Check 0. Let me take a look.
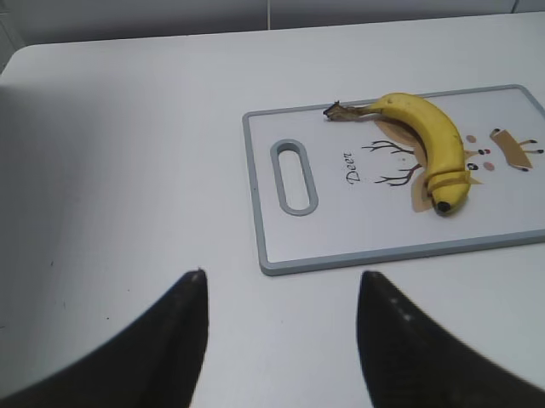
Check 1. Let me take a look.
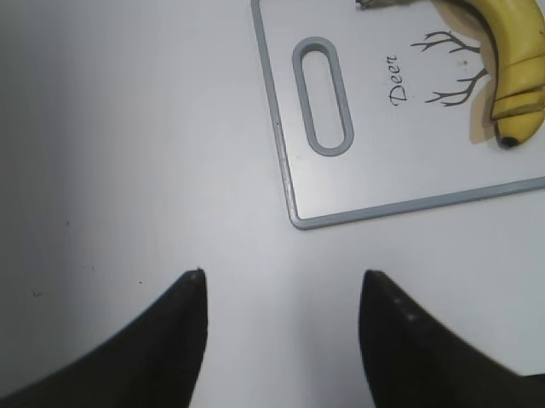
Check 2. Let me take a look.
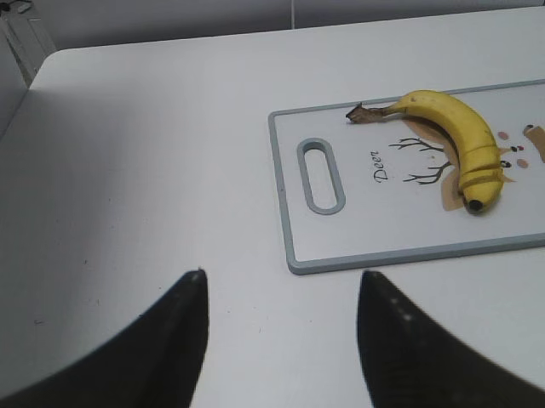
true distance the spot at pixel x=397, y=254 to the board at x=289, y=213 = 11.1cm
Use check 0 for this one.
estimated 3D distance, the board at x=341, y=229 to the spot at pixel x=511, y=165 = 20.9cm
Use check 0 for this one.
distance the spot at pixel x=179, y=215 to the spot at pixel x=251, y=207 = 7.4cm
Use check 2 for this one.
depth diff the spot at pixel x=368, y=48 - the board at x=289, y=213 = 18.8cm
